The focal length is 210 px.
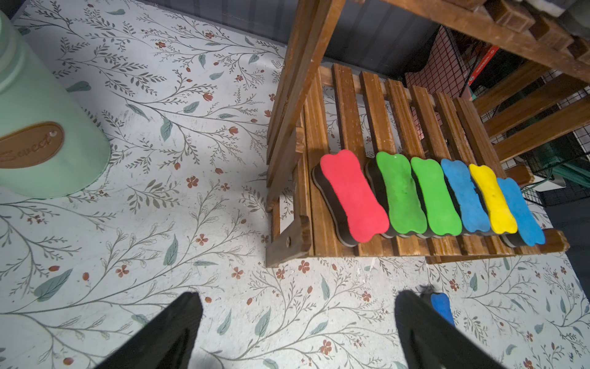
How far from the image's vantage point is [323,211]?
0.527 ft

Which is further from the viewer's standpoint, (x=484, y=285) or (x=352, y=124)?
(x=484, y=285)

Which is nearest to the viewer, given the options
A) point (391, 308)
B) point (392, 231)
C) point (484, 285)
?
point (392, 231)

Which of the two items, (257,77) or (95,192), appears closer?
(95,192)

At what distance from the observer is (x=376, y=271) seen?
12.75 inches

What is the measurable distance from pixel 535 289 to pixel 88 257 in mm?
746

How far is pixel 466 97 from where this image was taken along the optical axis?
1.201 feet

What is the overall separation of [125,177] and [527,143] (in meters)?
0.50

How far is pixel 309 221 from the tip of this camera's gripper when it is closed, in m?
0.06

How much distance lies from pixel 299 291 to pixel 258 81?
0.35m

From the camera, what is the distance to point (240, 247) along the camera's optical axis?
0.28 m

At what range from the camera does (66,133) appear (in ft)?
0.67

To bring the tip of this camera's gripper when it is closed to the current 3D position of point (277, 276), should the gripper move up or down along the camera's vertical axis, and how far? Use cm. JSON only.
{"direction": "down", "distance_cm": 6.7}

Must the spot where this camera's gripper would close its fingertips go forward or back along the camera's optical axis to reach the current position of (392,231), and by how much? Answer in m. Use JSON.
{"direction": "forward", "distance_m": 0.062}

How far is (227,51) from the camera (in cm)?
40.7

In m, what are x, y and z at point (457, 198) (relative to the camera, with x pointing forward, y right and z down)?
(0.191, 0.151, 0.013)

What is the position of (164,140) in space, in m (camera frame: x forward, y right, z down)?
(0.306, -0.193, -0.060)

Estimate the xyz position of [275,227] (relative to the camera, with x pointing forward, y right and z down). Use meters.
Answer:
(0.281, -0.026, 0.055)

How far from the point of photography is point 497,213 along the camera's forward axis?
0.20 meters

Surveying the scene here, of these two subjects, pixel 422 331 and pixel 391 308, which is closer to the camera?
pixel 422 331

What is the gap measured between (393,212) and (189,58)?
1.355 feet

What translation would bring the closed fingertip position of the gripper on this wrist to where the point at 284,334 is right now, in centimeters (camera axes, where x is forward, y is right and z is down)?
(16.3, -1.2, 12.5)

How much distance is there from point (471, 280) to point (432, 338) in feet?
1.39

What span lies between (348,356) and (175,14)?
0.61 meters

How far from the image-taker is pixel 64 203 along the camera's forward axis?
0.24 m

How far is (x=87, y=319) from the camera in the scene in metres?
0.21

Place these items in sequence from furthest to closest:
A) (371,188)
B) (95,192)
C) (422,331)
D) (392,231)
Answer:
(95,192) > (371,188) > (392,231) > (422,331)
